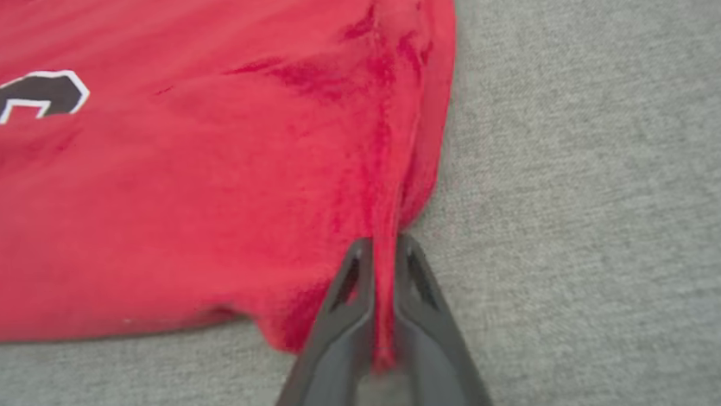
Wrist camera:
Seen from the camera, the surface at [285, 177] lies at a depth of 11.9 centimetres.
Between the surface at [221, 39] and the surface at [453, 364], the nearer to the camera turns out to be the surface at [453, 364].
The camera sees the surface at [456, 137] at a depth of 12.0 centimetres.
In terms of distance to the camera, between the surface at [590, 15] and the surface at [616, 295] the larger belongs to the surface at [590, 15].
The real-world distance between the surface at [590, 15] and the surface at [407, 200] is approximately 8.9 centimetres.
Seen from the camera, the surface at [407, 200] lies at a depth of 10.6 centimetres.
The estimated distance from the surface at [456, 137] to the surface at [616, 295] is 5.6 centimetres.
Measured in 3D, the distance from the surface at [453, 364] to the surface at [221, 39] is 14.6 centimetres.
